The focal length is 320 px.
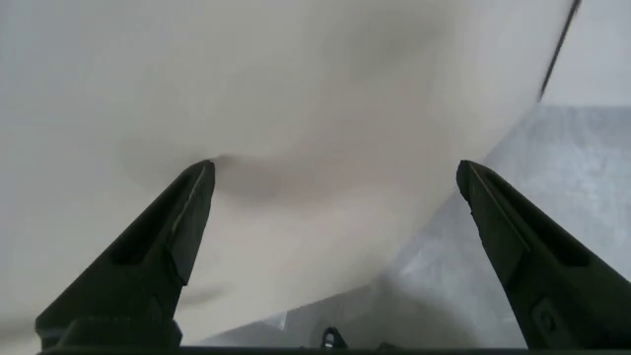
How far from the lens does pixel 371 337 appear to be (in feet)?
2.108

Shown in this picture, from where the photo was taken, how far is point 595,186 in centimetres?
52.3

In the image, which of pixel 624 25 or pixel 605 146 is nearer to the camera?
pixel 624 25

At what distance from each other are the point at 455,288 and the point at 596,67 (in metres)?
0.411

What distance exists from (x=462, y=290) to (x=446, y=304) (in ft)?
0.131

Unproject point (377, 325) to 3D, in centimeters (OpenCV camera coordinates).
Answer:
(12.8, 29.3, 64.2)

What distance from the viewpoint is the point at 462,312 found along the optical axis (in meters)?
0.573

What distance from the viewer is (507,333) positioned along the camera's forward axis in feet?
1.753

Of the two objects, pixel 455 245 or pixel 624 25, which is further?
pixel 455 245

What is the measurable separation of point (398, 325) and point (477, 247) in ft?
0.696

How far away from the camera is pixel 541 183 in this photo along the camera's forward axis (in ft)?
1.836

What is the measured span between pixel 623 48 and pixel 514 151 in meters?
0.320

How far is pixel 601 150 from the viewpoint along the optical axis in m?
0.528

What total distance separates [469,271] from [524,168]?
212mm

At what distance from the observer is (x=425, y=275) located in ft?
2.029

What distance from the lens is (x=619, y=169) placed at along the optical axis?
512 mm

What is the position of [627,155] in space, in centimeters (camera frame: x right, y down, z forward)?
(50.4, -3.9, 51.1)

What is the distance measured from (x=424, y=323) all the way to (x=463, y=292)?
0.310 feet

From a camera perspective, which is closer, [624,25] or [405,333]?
[624,25]

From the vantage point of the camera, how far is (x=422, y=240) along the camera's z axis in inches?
25.27

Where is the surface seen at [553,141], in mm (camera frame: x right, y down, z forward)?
(426, -67, 565)
